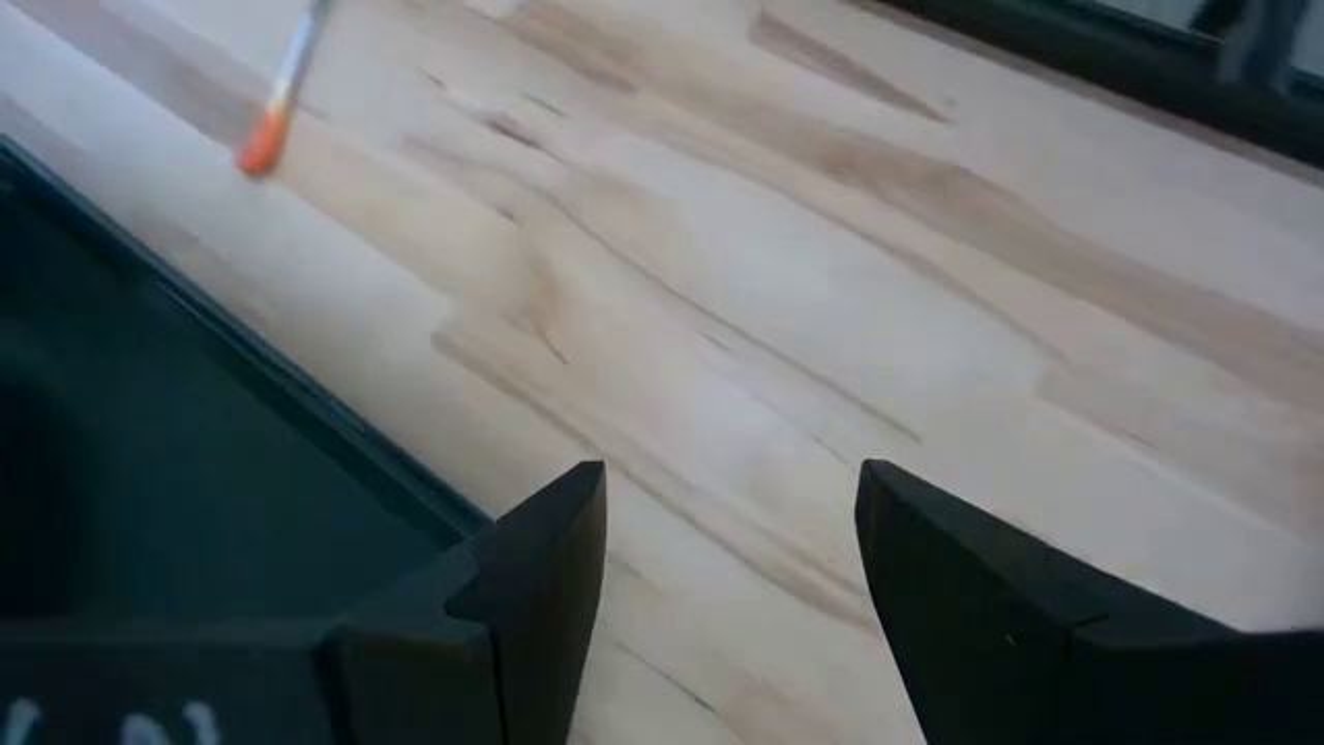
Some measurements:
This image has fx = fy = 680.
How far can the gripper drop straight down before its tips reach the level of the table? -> 5.4 inches
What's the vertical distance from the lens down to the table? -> 9.7 inches
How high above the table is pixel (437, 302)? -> 0.0 inches
